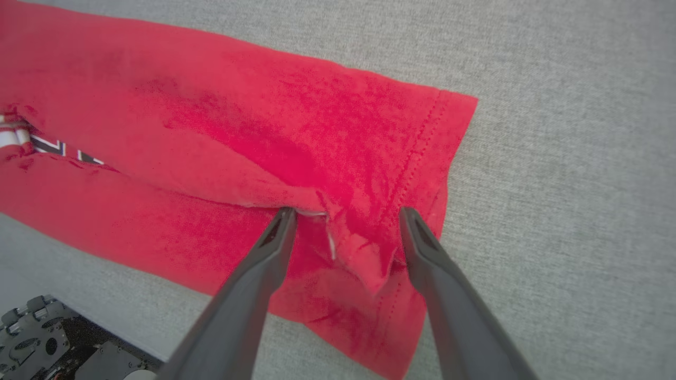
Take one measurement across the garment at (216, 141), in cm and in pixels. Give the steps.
Actual size ~ 14.2 cm
Edge pixels: (181, 283), (241, 41)
Size in pixels = sqrt((241 - 181)**2 + (283 - 41)**2) = 249 px
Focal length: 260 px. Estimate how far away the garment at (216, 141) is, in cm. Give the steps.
Distance from the camera = focal length * actual size / size in pixels = 260 * 14.2 / 249 = 14.8 cm
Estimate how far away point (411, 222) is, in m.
0.092
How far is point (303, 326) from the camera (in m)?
0.130
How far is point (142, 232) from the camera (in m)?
0.148
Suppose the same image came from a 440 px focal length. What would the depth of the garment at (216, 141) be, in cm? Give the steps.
Distance from the camera = focal length * actual size / size in pixels = 440 * 14.2 / 249 = 25.1 cm
